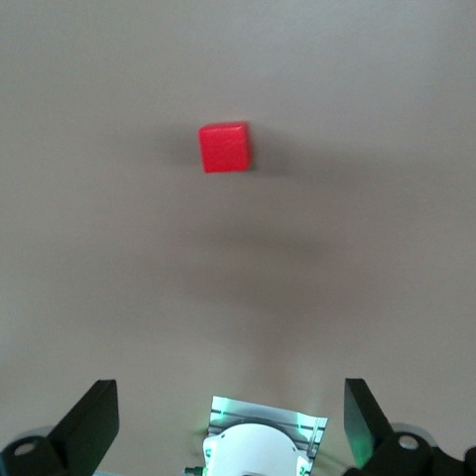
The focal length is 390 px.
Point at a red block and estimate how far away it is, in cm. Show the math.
Pixel: (225, 148)
Edge pixels: (200, 149), (249, 145)
Size in the image = √((249 - 200)² + (149 - 145)²) = 49 px
True size ≈ 5.3 cm
Distance = focal length × true size / size in the image = 390 × 5.3 / 49 = 42.2 cm
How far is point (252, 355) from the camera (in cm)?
58.5
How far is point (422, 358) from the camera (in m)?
0.555
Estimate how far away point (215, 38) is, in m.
0.415
